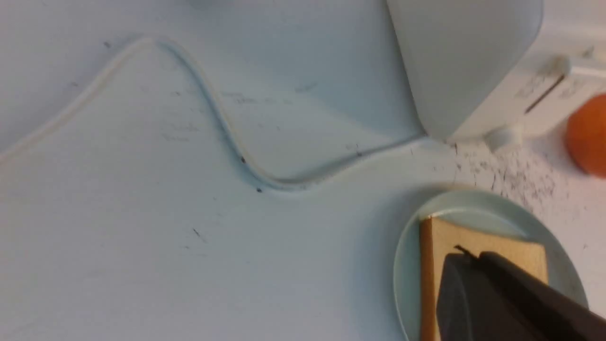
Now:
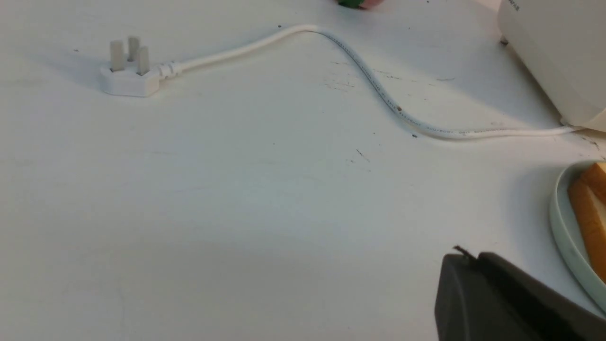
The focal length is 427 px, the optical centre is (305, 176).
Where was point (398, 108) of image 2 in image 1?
[243, 159]
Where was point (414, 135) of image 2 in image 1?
[259, 190]
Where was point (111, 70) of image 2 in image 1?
out of view
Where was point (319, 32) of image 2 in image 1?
[159, 44]
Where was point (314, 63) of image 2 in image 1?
[151, 102]
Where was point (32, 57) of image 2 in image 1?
out of view
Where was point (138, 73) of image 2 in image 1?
out of view
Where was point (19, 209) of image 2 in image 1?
out of view
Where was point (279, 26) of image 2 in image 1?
[110, 46]
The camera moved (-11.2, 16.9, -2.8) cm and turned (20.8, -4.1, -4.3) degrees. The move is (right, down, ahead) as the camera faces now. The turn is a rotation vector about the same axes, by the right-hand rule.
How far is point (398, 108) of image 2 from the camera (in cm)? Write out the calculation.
Match in image 1: (243, 159)
Lens distortion: small
Corrected for the turn = (243, 159) rotated by (-20.8, 4.1, 4.3) degrees = (267, 315)
Parallax in y = 315 - 108 = 207 px
Pixels from centre = 315 - 176 = 139 px
Depth = (focal length × move down - pixels from centre × move ahead) / parallax = (427 × 16.9 - 139 × (-2.8)) / 207 = (7216.3 - (-389.2)) / 207 = 7605.5 / 207 = 36.7 cm
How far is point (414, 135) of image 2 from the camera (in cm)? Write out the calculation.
Match in image 1: (259, 190)
Lens distortion: small
Corrected for the turn = (259, 190) rotated by (-20.8, 4.1, 4.3) degrees = (280, 351)
Parallax in y = 351 - 135 = 216 px
Pixels from centre = 351 - 176 = 175 px
Depth = (focal length × move down - pixels from centre × move ahead) / parallax = (427 × 16.9 - 175 × (-2.8)) / 216 = (7216.3 - (-490)) / 216 = 7706.3 / 216 = 35.7 cm
